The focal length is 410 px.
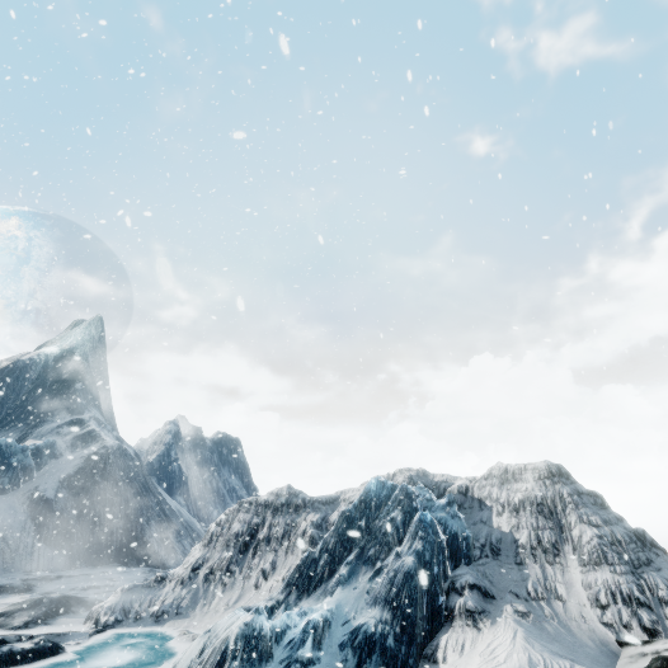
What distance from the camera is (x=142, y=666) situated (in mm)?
11758

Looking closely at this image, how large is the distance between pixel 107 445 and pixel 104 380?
26.4 meters

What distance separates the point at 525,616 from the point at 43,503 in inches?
1445

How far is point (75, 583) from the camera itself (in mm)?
25396

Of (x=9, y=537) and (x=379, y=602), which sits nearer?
(x=379, y=602)

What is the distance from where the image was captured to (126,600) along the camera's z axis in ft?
54.4

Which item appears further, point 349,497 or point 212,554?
point 349,497

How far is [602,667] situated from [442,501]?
7442 millimetres

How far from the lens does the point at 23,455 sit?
119 ft

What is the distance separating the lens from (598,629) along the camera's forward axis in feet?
34.5

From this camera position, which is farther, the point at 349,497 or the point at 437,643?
the point at 349,497

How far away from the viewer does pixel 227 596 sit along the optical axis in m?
16.7

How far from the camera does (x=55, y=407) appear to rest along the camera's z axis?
49.7 metres

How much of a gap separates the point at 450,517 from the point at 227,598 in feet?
31.4

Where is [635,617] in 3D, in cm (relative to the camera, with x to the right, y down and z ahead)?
(781, 737, 1049)

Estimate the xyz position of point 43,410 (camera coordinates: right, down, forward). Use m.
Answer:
(-35.13, 9.41, 49.53)

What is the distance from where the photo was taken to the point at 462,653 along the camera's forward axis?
1011 cm

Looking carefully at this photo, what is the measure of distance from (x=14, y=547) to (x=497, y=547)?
108ft

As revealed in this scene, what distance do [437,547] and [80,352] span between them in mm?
62445

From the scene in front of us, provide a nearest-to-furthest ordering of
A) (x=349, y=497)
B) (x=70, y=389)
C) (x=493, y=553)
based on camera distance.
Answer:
1. (x=493, y=553)
2. (x=349, y=497)
3. (x=70, y=389)

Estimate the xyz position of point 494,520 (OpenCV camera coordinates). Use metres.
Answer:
(6.03, 7.01, 15.22)

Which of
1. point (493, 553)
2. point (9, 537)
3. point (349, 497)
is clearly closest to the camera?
point (493, 553)

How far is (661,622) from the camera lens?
33.9 ft
